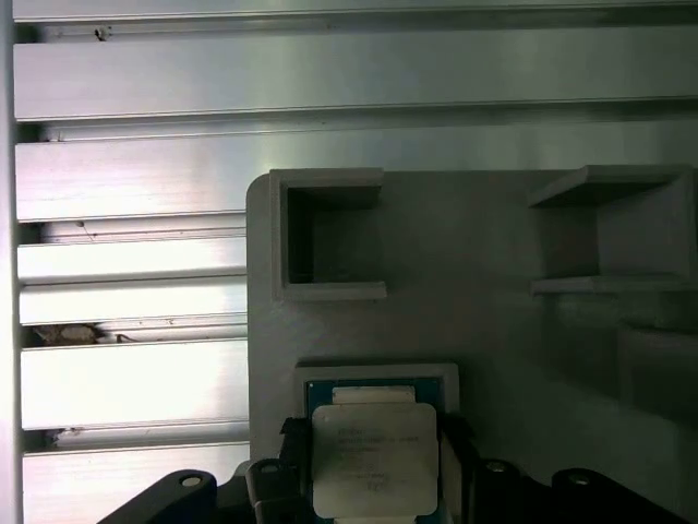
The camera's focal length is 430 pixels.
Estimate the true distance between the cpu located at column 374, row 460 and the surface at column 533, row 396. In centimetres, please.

6.6 cm

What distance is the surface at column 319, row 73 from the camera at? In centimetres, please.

17.0 cm

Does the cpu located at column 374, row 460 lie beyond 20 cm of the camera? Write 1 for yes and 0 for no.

0

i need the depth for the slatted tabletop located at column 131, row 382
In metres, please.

0.165 m

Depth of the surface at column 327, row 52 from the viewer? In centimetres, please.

17.1 cm

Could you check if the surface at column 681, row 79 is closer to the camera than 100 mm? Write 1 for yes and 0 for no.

0

